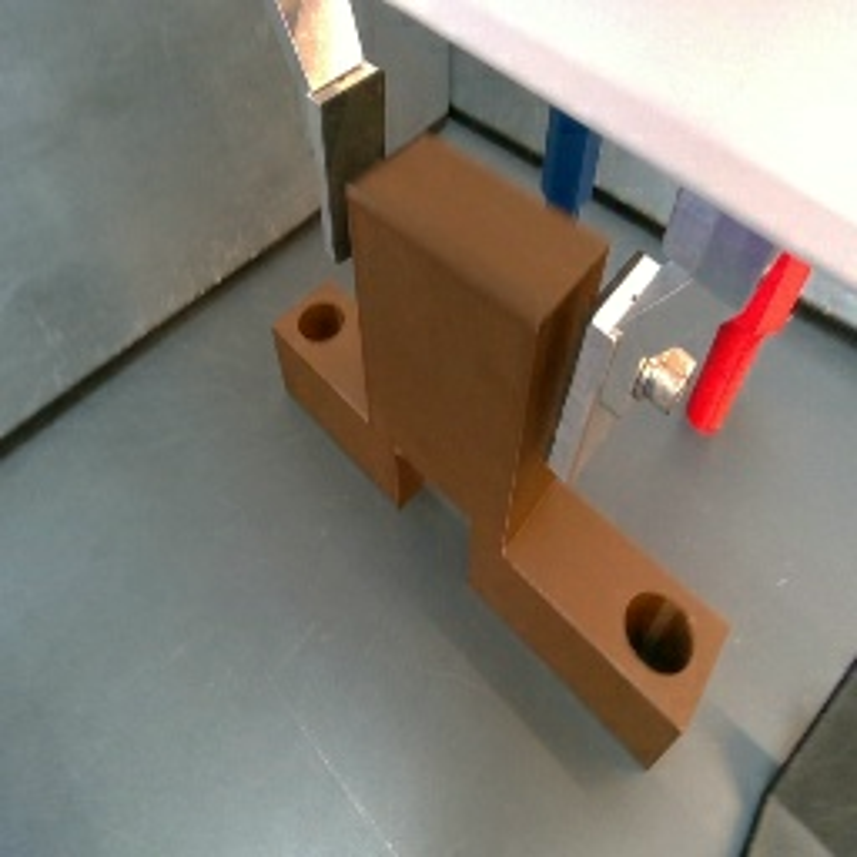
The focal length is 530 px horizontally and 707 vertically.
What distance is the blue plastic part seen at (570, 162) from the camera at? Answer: 21.4 cm
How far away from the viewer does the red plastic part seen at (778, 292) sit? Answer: 17.5 cm
